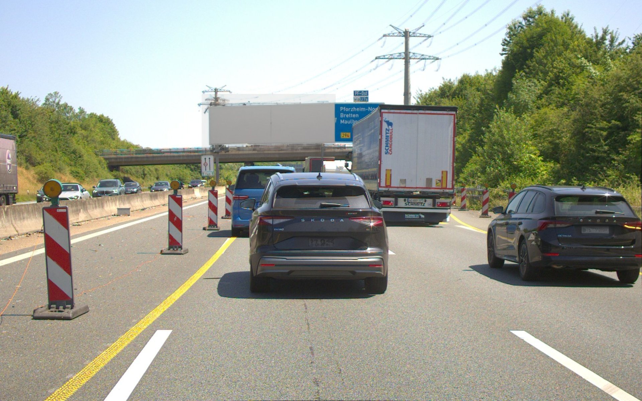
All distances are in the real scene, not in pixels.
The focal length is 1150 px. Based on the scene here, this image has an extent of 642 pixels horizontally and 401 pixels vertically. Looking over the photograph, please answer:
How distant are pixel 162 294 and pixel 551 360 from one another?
21.6 feet

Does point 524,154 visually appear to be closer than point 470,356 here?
No

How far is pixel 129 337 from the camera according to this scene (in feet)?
36.4

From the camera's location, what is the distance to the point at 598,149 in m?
57.0

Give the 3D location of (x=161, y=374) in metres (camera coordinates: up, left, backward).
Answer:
(-1.37, 1.22, -8.88)

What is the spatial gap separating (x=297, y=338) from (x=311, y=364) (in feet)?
5.02

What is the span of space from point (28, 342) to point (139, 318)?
6.52ft

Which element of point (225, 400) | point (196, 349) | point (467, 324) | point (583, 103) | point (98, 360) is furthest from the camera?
point (583, 103)

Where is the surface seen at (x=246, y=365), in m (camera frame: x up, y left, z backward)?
(-1.38, 0.59, -9.42)

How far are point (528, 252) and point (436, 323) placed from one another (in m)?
5.90

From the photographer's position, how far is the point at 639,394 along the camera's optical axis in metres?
8.27

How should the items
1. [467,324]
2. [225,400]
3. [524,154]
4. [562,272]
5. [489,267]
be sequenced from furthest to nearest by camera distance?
[524,154], [489,267], [562,272], [467,324], [225,400]

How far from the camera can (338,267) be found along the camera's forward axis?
13987 millimetres

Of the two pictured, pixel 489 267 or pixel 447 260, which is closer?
pixel 489 267

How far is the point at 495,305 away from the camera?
14139 millimetres

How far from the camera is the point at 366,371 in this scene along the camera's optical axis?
911cm

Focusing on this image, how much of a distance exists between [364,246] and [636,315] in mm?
3308

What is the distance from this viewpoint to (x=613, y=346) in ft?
35.0

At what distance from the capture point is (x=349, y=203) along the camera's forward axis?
46.6 feet

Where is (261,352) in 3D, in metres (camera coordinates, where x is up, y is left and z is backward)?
(-1.38, 0.50, -10.18)

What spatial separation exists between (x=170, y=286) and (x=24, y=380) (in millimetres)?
7423

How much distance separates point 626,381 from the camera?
28.9ft

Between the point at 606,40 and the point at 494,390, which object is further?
the point at 606,40
